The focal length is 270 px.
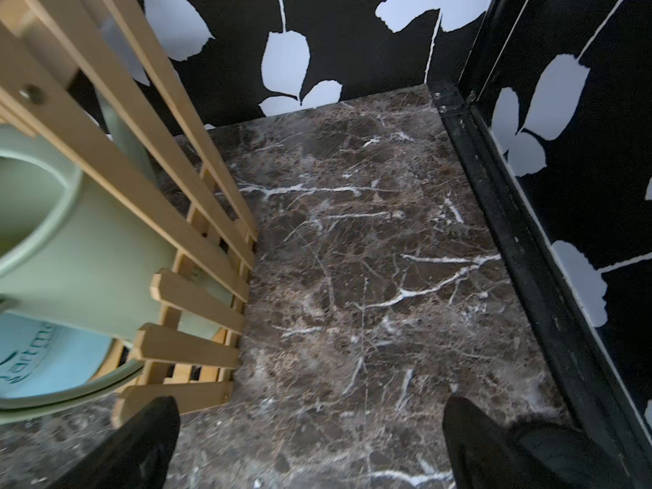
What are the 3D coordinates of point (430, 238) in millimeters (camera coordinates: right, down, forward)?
(134, -6, 368)

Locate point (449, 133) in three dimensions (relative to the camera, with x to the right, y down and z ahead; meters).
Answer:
(0.186, -0.157, 0.438)

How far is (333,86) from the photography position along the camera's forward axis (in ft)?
1.514

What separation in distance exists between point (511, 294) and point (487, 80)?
341 mm

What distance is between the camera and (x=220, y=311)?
270 millimetres

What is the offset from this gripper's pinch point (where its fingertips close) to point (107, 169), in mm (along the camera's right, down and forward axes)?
(-109, -90, 43)

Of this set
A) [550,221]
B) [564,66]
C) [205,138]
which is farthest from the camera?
[550,221]

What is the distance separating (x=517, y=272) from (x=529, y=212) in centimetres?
11.6

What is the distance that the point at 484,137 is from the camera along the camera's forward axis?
48.3cm

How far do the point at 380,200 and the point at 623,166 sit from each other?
0.247 m

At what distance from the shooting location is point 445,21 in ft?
1.357

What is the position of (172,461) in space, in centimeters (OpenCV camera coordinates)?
(-16.6, 21.8, 27.8)

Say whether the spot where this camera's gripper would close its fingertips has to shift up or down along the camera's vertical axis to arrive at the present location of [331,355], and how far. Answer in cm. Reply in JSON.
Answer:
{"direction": "down", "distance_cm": 6.8}

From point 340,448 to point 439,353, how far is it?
14.3cm

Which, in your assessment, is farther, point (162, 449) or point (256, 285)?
point (256, 285)

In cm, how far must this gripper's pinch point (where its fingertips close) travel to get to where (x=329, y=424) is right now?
23.3

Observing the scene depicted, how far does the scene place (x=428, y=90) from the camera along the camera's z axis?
0.471 m

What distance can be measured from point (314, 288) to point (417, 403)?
162 mm

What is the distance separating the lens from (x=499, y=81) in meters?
0.453

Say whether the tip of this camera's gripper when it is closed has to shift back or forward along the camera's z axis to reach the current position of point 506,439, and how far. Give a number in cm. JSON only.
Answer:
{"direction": "back", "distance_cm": 1.9}

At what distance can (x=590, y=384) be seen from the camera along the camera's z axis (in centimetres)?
32.3

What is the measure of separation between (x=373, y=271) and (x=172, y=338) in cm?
23.8

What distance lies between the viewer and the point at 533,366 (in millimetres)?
305

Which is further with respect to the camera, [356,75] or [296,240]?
[356,75]

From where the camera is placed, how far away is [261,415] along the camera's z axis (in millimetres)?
294

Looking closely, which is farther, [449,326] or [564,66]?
[564,66]

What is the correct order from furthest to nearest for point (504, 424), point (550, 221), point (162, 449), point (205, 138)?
point (550, 221) → point (504, 424) → point (205, 138) → point (162, 449)
